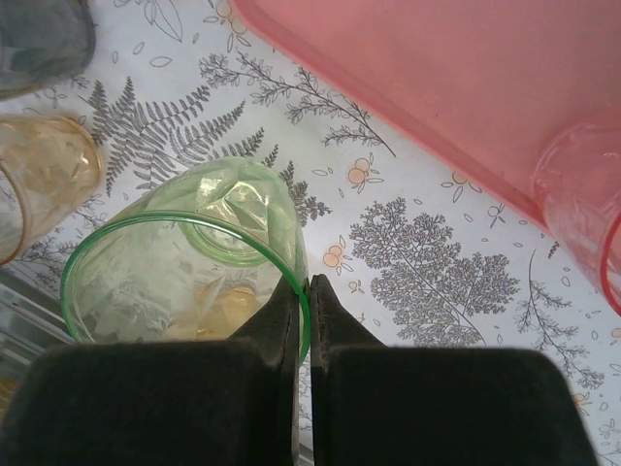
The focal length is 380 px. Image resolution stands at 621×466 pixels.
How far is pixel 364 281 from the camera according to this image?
260mm

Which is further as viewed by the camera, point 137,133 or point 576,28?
point 137,133

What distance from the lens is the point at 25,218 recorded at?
0.17 meters

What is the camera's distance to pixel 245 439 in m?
0.04

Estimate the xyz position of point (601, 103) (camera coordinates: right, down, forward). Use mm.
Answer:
(153, -68, 200)

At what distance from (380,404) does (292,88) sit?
0.673 feet

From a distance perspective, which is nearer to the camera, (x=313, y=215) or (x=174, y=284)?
(x=174, y=284)

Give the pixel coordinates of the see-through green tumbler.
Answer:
(185, 262)

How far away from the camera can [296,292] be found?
11.8 centimetres

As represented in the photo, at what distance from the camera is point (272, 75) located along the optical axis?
0.21 m

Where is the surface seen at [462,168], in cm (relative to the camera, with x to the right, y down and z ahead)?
(8.5, -3.6, 21.6)

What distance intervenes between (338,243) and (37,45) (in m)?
0.18

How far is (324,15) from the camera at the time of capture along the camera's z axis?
194 millimetres

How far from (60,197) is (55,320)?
0.15m

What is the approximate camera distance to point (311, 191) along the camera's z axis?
0.24 metres

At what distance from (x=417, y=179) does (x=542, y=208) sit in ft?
0.24

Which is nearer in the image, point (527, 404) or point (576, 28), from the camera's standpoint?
point (527, 404)

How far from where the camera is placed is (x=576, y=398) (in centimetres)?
28.7
